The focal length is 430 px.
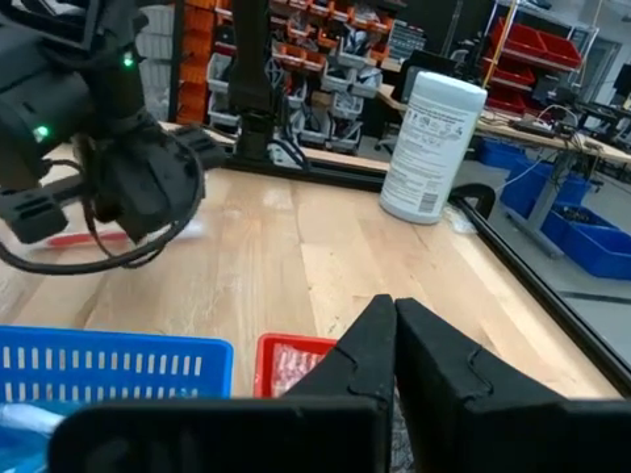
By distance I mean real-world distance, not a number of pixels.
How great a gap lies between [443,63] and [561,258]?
5.266ft

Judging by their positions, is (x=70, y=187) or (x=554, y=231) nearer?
(x=70, y=187)

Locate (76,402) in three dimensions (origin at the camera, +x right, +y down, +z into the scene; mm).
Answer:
(-145, 102, 269)

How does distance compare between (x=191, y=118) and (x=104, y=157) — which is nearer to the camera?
(x=104, y=157)

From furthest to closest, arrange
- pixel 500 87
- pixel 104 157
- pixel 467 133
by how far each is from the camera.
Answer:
pixel 500 87 → pixel 467 133 → pixel 104 157

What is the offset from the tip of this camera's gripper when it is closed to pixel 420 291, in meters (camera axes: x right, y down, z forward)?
(0.103, 0.044, 0.378)

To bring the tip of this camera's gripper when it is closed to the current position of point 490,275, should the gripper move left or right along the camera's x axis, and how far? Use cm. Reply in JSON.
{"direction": "right", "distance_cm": 21.8}

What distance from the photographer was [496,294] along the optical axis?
1.678ft

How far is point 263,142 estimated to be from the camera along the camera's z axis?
2.240 ft

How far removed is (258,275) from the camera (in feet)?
1.48

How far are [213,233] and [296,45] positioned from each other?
6.150 ft

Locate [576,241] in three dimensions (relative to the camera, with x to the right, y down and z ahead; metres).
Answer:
(1.773, 0.031, 2.733)

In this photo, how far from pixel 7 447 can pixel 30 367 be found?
4.4 cm

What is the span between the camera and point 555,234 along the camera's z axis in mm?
2883

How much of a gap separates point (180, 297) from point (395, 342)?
345 mm

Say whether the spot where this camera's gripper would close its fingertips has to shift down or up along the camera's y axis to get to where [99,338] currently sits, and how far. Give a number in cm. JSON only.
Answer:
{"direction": "down", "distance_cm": 4.1}

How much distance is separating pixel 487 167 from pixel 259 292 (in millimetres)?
3505

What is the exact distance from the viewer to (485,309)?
0.48 metres

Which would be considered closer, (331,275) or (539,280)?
(331,275)

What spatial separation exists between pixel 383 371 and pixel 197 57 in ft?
8.59

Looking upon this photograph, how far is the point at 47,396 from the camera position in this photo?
26.7 centimetres

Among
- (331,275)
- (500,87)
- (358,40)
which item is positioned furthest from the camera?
(500,87)

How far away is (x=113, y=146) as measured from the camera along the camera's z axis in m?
0.32

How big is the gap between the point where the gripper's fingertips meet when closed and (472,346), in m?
0.04

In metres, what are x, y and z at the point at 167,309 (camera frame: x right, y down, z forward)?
(-0.128, 0.063, 0.379)

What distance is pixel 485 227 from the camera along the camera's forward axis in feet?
2.17

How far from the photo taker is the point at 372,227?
1.999 ft
